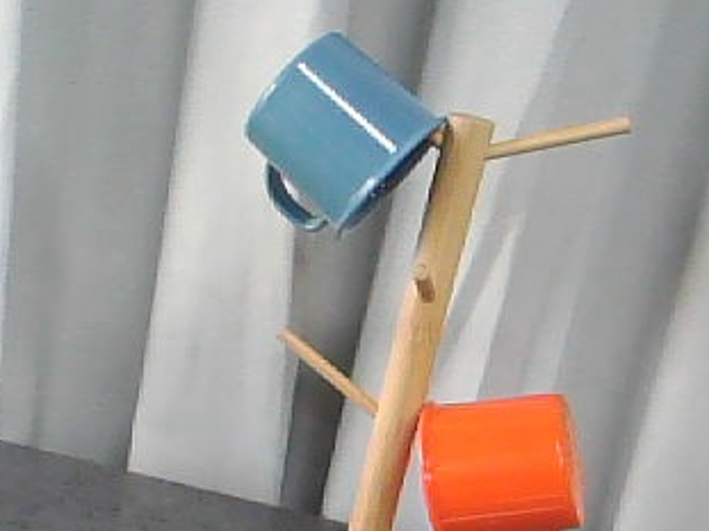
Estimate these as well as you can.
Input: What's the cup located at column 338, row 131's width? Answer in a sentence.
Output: The cup located at column 338, row 131 measures 0.069 metres across.
